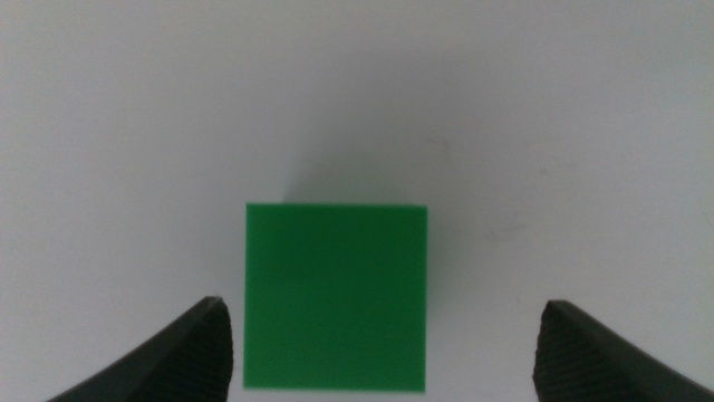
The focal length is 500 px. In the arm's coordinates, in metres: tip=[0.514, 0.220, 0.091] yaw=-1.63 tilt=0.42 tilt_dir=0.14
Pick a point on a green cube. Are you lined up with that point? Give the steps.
Green cube: pixel (336, 295)
Where the gripper would land: (388, 316)
Gap right in the picture ≈ -0.014 m
Gap up in the picture ≈ 0.006 m
Picture right, in the arm's axes = (cos(yaw), sin(yaw)) = (cos(-1.63), sin(-1.63)) = (-0.059, -0.998)
Picture up, in the arm's axes = (-sin(yaw), cos(yaw)) = (0.998, -0.059)
Move = gap right × picture right + gap up × picture up = -0.014 × (-0.059, -0.998) + 0.006 × (0.998, -0.059) = (0.007, 0.014) m
New position = tip + move = (0.514, 0.220) + (0.007, 0.014) = (0.521, 0.234) m
Distance to move = √(0.007² + 0.014²) = 0.016 m
Lined up (within 0.02 m)? 0.016 < 0.02, so yes
